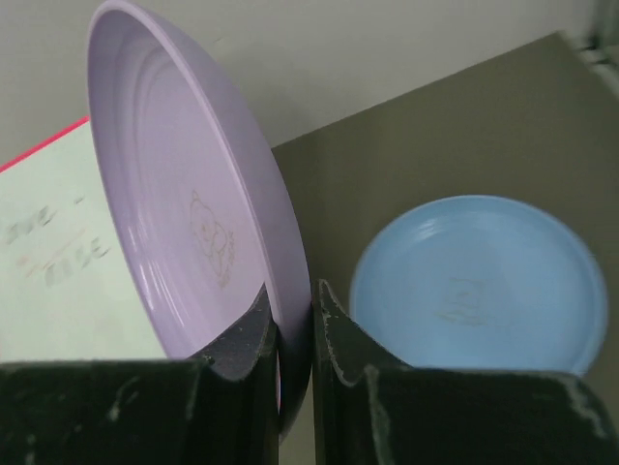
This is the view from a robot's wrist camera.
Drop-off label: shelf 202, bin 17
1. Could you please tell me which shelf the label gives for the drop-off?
Shelf 202
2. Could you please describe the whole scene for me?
A dark gripper at the bottom of the view is holding a lavender plate tilted up on its edge. A light blue plate lies on a dark grey-brown surface to the right. On the left is a blurry white area with a red edge and some faint markings, and a pale grey surface runs behind everything.
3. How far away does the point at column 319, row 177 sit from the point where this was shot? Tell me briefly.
The point at column 319, row 177 sits about 19.8 in away.
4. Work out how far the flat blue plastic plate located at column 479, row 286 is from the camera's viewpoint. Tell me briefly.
Estimated at 12.9 in.
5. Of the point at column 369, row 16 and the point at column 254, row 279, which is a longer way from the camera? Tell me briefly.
I'd go with the point at column 369, row 16.
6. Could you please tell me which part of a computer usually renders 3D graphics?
The graphics processor (GPU)
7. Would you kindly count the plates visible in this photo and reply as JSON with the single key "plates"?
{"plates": 2}
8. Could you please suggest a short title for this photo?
Gripper Holding a Plate
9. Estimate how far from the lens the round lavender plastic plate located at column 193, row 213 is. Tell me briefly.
Somewhere near 7.5 in.
